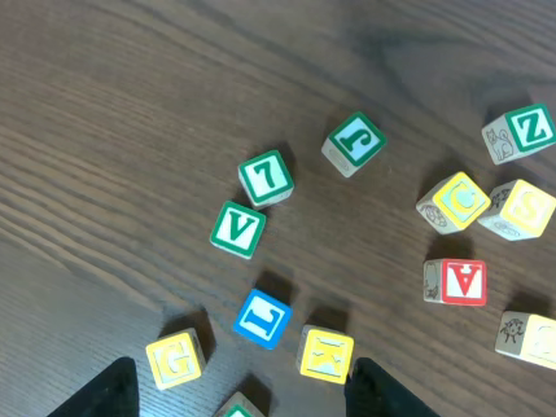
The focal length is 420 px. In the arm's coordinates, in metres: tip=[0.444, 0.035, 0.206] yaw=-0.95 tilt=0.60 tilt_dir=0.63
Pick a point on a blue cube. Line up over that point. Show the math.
Blue cube: at (259, 324)
Spot straight below the gripper: (237, 325)
Gap right in the image ≈ 0.014 m
Gap up in the image ≈ 0.001 m
Image right, in the arm's axes = (cos(yaw), sin(yaw)) = (cos(-0.95), sin(-0.95)) = (0.582, -0.813)
Image up, in the arm's axes = (-sin(yaw), cos(yaw)) = (0.813, 0.582)
Move = gap right × image right + gap up × image up = 0.014 × (0.582, -0.813) + 0.001 × (0.813, 0.582) = (0.009, -0.011) m
New position = tip + move = (0.444, 0.035) + (0.009, -0.011) = (0.453, 0.024) m
Distance to move = √(0.009² + (-0.011)²) = 0.014 m
Already lined up (within 0.02 m)? 0.014 < 0.02, so yes
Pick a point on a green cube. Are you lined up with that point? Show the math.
Green cube: at (266, 179)
Spot straight below the gripper: (237, 325)
Gap right in the image ≈ 0.019 m
Gap up in the image ≈ 0.097 m
Image right, in the arm's axes = (cos(yaw), sin(yaw)) = (cos(-0.95), sin(-0.95)) = (0.582, -0.813)
Image up, in the arm's axes = (-sin(yaw), cos(yaw)) = (0.813, 0.582)
Move = gap right × image right + gap up × image up = 0.019 × (0.582, -0.813) + 0.097 × (0.813, 0.582) = (0.090, 0.041) m
New position = tip + move = (0.444, 0.035) + (0.090, 0.041) = (0.534, 0.076) m
Distance to move = √(0.090² + 0.041²) = 0.099 m
Lined up (within 0.02 m)? 0.099 ≥ 0.02, so no
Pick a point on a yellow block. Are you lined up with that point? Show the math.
Yellow block: at (530, 205)
Spot straight below the gripper: (237, 325)
Gap right in the image ≈ 0.194 m
Gap up in the image ≈ 0.081 m
Image right, in the arm's axes = (cos(yaw), sin(yaw)) = (cos(-0.95), sin(-0.95)) = (0.582, -0.813)
Image up, in the arm's axes = (-sin(yaw), cos(yaw)) = (0.813, 0.582)
Move = gap right × image right + gap up × image up = 0.194 × (0.582, -0.813) + 0.081 × (0.813, 0.582) = (0.179, -0.111) m
New position = tip + move = (0.444, 0.035) + (0.179, -0.111) = (0.623, -0.076) m
Distance to move = √(0.179² + (-0.111)²) = 0.211 m
Lined up (within 0.02 m)? 0.211 ≥ 0.02, so no
